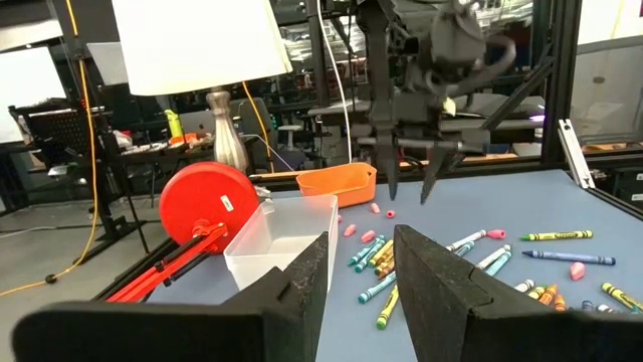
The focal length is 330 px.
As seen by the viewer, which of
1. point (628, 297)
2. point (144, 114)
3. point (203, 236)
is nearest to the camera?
point (628, 297)

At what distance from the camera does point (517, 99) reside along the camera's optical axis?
675 mm

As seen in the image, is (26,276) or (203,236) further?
(26,276)

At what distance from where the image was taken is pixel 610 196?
54.3 centimetres

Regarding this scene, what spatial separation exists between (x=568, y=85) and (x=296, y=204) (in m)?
0.582

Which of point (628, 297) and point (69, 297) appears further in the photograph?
point (69, 297)

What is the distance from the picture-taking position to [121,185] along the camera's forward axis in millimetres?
2850

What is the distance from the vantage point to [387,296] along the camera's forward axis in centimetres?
37.6

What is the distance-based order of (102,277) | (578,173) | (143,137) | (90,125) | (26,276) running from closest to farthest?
(578,173)
(90,125)
(102,277)
(26,276)
(143,137)

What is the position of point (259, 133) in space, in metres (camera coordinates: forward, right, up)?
(2.842, -0.564, 0.445)

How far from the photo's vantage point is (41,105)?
207.0cm

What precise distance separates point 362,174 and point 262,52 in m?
0.324

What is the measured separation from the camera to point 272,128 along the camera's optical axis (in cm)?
313.6

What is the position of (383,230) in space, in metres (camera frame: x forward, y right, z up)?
(0.531, 0.096, -0.076)

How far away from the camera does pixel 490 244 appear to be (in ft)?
1.472

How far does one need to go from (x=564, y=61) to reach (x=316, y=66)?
0.768 meters

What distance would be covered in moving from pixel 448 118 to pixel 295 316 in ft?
1.354

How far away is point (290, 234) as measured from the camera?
554 mm

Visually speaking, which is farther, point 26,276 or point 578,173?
point 26,276

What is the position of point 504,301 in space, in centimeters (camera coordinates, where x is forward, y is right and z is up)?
(5.9, 3.3, -2.2)

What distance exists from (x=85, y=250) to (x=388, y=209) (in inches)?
119.11

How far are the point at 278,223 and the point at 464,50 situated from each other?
1.217ft

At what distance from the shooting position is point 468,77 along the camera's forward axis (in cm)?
38.5
